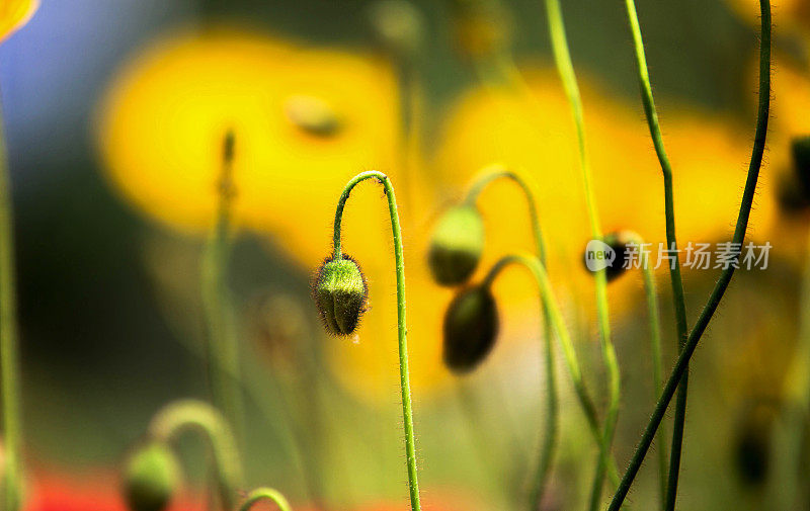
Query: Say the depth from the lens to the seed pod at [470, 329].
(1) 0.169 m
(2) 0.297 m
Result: 2
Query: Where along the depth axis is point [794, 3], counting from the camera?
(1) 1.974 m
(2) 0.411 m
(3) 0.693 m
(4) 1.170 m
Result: 2
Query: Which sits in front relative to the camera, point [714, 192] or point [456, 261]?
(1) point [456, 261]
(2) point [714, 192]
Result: 1
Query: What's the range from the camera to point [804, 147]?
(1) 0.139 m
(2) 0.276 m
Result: 2
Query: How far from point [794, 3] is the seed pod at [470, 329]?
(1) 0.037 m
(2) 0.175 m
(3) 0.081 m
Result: 2
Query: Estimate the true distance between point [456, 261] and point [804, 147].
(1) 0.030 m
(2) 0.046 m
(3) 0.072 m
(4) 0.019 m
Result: 3
